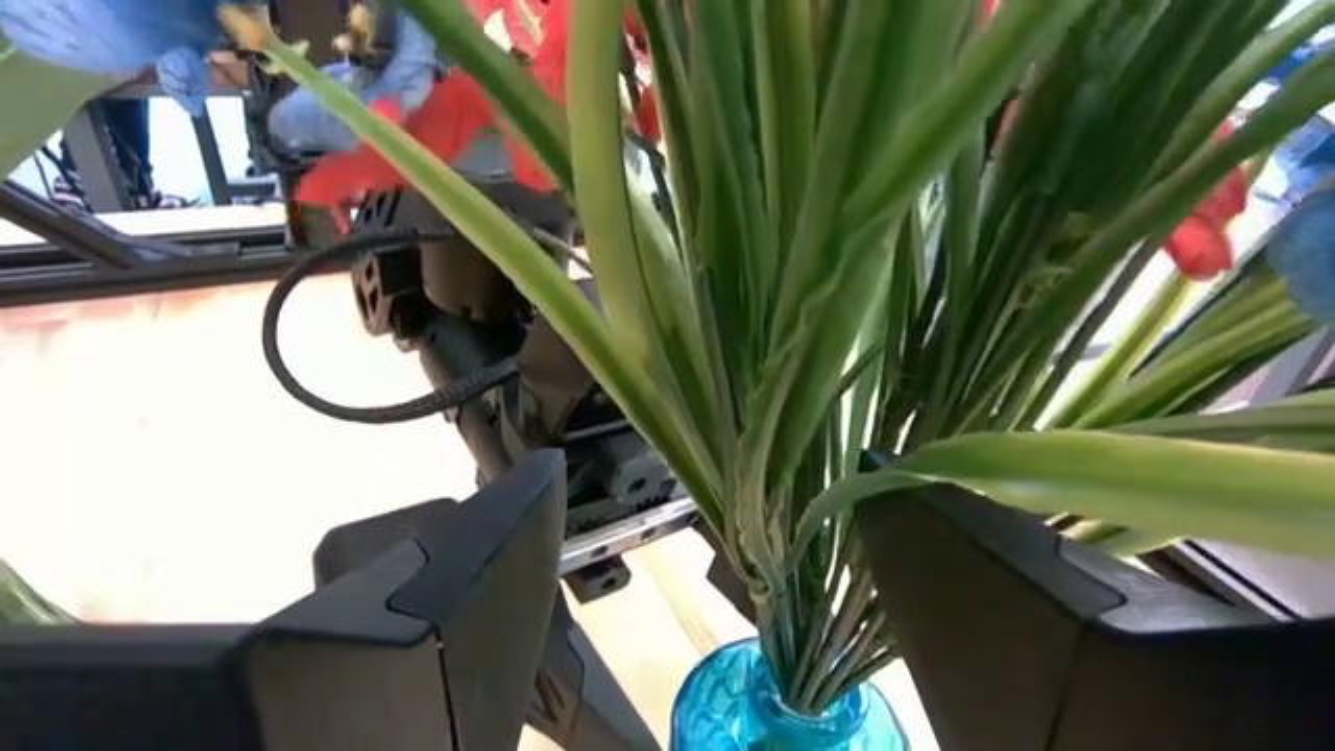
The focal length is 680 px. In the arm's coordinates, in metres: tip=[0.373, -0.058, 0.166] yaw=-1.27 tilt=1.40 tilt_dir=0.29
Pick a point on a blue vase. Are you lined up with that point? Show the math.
Blue vase: pixel (731, 712)
Going straight down, the gripper lands at: (729, 484)
Offset right in the image ≈ 0.014 m
Offset up in the image ≈ 0.025 m (as if seen from straight overhead; perspective puts the point's pixel below the landing spot)
Image right, in the arm's axes = (cos(yaw), sin(yaw)) = (cos(-1.27), sin(-1.27)) = (0.296, -0.955)
Image up, in the arm's axes = (-sin(yaw), cos(yaw)) = (0.955, 0.296)
Move = offset right × image right + offset up × image up = 0.014 × (0.296, -0.955) + 0.025 × (0.955, 0.296) = (0.028, -0.006) m
New position = tip + move = (0.373, -0.058) + (0.028, -0.006) = (0.401, -0.064) m
Length of the move = √(0.028² + (-0.006)²) = 0.029 m
Lined up (within 0.02 m)? 0.029 ≥ 0.02, so no
